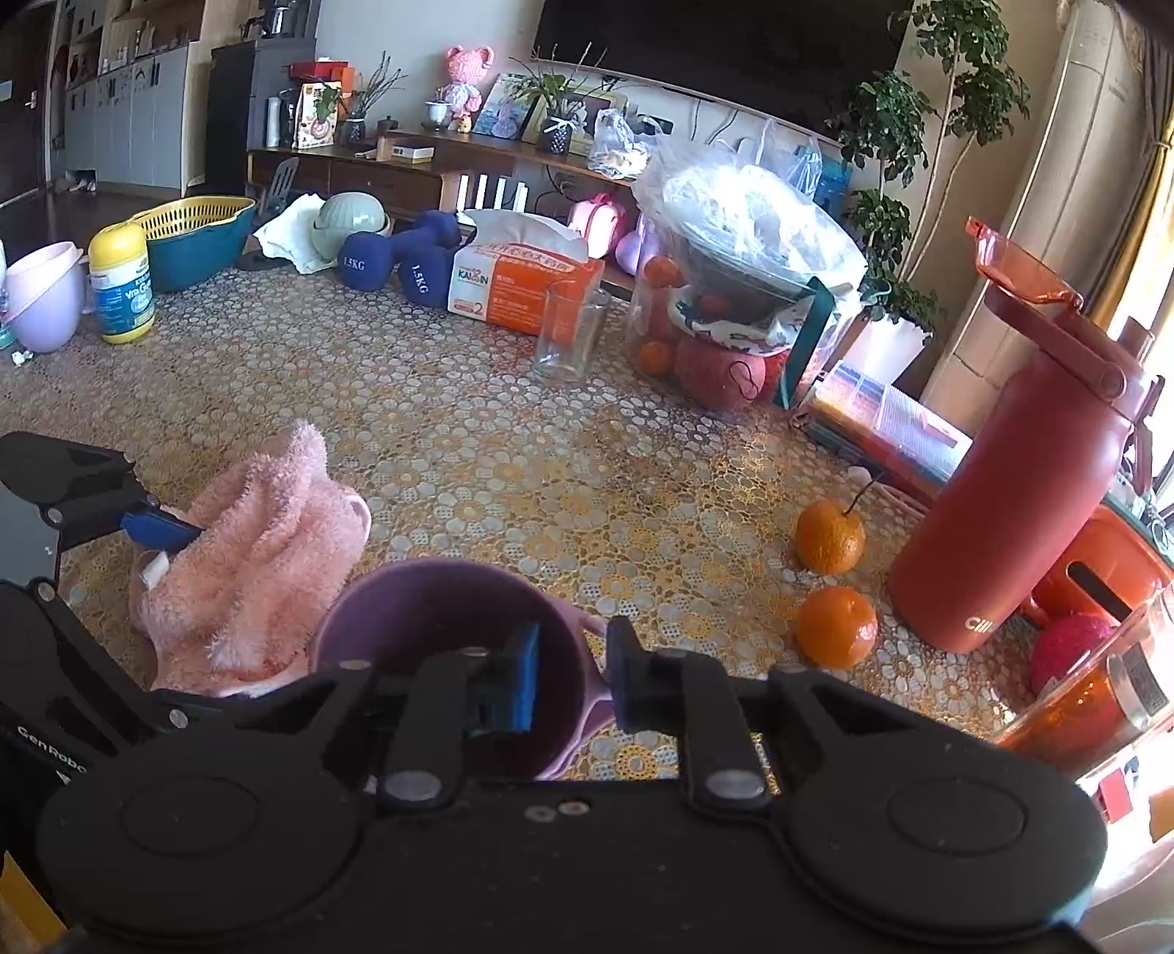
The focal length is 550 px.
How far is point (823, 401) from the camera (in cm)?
46.9
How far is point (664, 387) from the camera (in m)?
0.490
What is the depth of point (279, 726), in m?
0.070
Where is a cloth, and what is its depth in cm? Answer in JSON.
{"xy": [230, 621], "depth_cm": 18.6}
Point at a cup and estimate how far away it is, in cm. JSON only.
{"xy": [572, 319], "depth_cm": 41.5}
